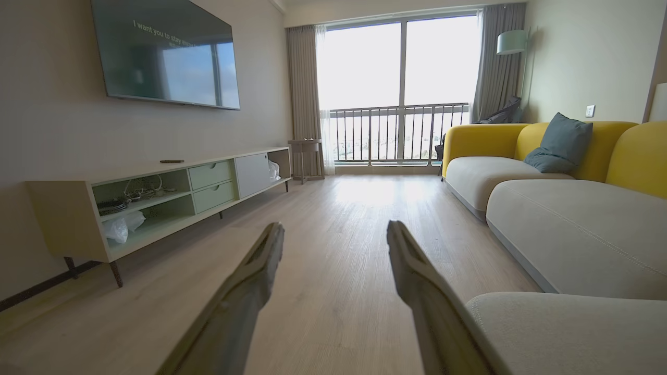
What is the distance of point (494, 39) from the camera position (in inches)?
112.89

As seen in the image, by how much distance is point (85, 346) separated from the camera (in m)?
0.817

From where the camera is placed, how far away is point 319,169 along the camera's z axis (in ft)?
10.951

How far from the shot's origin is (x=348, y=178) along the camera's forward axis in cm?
324.4

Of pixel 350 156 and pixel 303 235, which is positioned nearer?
pixel 303 235

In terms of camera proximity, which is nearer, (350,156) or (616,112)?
(616,112)

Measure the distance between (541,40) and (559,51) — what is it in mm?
398

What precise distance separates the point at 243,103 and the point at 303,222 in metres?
1.390

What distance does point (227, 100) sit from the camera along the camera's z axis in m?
2.171

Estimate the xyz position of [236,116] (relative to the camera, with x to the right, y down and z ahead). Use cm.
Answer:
(-88.7, -65.5, 238.2)

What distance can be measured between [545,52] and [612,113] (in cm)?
113.2

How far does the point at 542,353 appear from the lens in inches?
13.20

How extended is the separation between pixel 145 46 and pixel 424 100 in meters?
3.000

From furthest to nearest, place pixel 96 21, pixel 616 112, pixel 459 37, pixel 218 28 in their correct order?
pixel 459 37
pixel 218 28
pixel 616 112
pixel 96 21

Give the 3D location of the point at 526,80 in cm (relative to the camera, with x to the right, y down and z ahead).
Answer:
(205.2, -113.8, 268.9)

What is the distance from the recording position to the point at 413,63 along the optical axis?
332.2 centimetres

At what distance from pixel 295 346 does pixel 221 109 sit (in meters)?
1.914

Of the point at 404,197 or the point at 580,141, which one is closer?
the point at 580,141

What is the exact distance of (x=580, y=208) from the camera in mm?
865

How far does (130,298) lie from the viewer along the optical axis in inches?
41.90

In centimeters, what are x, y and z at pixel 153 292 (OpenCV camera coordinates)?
(-77.7, 45.6, 110.1)

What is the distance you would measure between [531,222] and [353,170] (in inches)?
104.61

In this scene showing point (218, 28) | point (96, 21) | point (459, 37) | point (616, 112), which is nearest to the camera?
point (96, 21)
